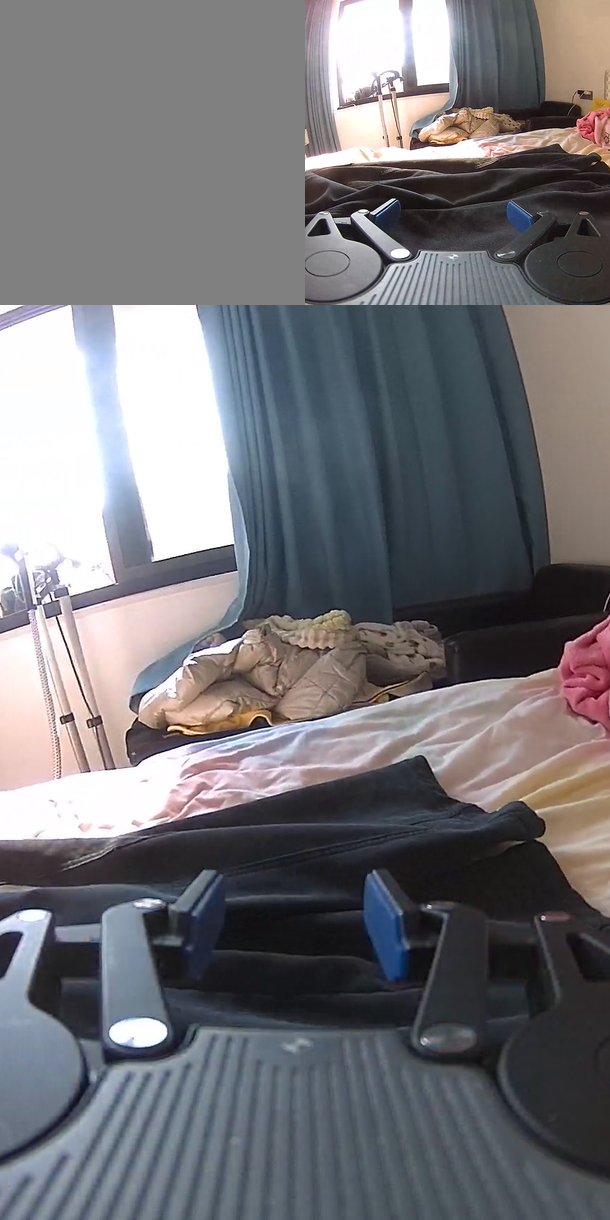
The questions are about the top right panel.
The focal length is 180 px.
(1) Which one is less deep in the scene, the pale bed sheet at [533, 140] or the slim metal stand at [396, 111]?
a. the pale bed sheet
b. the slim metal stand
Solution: a
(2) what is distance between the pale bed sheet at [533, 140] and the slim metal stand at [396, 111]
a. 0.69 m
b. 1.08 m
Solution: b
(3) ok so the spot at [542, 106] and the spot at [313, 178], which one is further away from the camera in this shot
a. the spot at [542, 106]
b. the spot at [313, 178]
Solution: a
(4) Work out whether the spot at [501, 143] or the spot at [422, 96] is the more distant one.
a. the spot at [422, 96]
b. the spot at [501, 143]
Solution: a
